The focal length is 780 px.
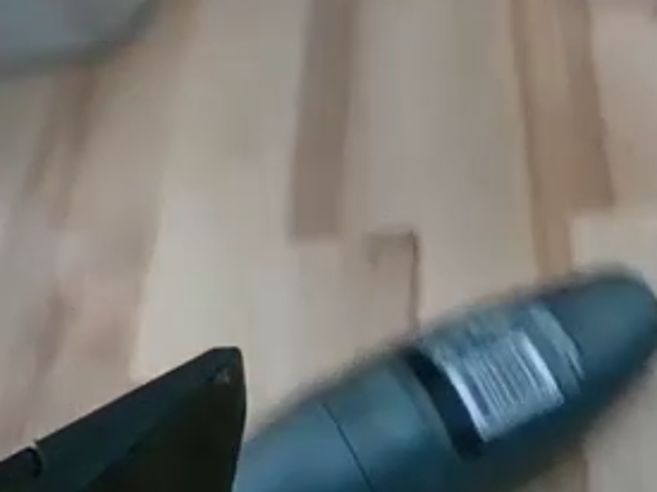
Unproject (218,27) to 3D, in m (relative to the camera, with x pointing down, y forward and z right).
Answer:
(-0.081, 0.293, -0.040)

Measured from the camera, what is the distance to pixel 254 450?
0.550 ft

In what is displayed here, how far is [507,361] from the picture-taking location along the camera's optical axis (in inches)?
6.65

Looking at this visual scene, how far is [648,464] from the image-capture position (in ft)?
0.585

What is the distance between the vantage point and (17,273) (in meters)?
0.267

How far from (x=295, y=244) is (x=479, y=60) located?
0.085 m

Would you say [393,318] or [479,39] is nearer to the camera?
[393,318]

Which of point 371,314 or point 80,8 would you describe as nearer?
point 371,314

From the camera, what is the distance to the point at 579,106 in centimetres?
23.0

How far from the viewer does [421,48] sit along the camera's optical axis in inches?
10.23

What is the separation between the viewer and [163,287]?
0.810 ft

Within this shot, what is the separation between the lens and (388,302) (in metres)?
0.220

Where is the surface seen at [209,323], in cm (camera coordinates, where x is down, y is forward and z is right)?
(2.3, 23.6, -3.5)

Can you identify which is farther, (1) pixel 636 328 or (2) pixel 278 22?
(2) pixel 278 22

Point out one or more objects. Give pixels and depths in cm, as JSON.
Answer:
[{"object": "dark grey tube", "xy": [438, 426], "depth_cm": 16.1}]

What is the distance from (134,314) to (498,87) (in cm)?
13.4

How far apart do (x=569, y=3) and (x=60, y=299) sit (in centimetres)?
19.1

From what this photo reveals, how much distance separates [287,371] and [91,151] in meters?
0.117
